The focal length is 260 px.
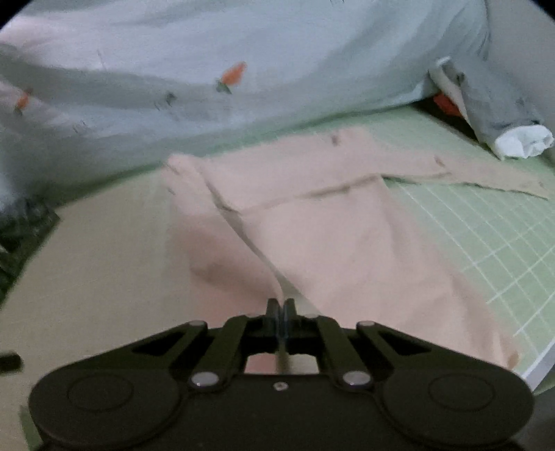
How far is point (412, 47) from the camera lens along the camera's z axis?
39.4 cm

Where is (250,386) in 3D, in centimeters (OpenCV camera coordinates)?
(-0.8, 3.3, 5.3)

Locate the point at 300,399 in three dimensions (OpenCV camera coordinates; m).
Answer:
(0.003, 0.034, 0.049)

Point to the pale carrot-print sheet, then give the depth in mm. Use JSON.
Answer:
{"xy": [243, 52], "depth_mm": 339}

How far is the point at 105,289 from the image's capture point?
26.3 centimetres

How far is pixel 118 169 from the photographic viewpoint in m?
0.470

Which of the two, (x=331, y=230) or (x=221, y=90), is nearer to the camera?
(x=331, y=230)

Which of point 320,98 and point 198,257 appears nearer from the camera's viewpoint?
point 198,257

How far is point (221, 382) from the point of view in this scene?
5.3 cm

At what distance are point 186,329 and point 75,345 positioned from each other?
254mm

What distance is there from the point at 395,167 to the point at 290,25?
0.302 metres

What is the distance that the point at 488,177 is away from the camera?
0.319 metres

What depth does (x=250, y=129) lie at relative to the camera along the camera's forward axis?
464mm

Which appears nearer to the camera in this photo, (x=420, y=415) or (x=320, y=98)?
(x=420, y=415)

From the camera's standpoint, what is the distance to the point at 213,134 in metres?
0.452

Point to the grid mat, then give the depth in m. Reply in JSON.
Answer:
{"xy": [503, 243], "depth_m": 0.224}

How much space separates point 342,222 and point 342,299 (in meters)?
0.102

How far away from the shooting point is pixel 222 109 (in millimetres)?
410

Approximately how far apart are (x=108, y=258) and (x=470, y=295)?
437mm
